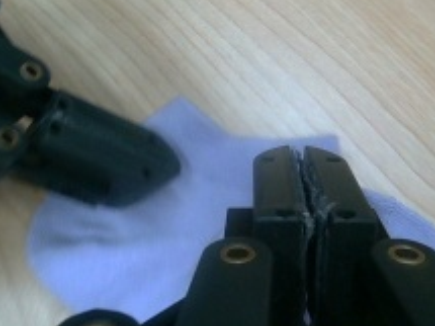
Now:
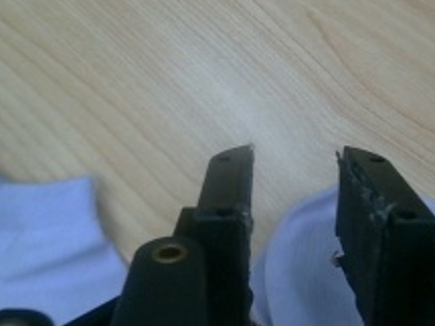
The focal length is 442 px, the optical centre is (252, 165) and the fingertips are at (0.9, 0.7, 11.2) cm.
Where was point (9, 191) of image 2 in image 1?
[234, 145]
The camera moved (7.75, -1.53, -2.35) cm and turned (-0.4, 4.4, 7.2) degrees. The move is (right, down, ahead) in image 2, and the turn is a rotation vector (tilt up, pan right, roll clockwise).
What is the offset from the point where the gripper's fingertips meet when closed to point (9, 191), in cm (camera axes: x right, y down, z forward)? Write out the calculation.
Same point in image 1: (234, 145)
Lens distortion: small
Without the rotation = (234, 145) rotated by (0.4, -4.4, -7.2) degrees = (197, 146)
Shift in x = 197 − 9 = 188 px
Pixels from centre = 197 − 252 = -55 px
Depth = (focal length × move right − pixels from centre × move ahead) ÷ shift = (442 × 7.75 − (-55) × (-2.35)) ÷ 188 = (3425.5 − 129.25) ÷ 188 = 3296.25 ÷ 188 = 17.5 cm
Right of the camera = (x − centre x) × depth ÷ focal length = (9 − 252) × 17.5 ÷ 442 = -9.6 cm
Down from the camera = (y − centre y) × depth ÷ focal length = (191 − 165) × 17.5 ÷ 442 = 1.0 cm
Offset = (right, down, depth) − fingertips = (-9.6, 1.0, 17.5) − (0.9, 0.7, 11.2) = (-10.5, 0.3, 6.3) cm
Between the fingers? no
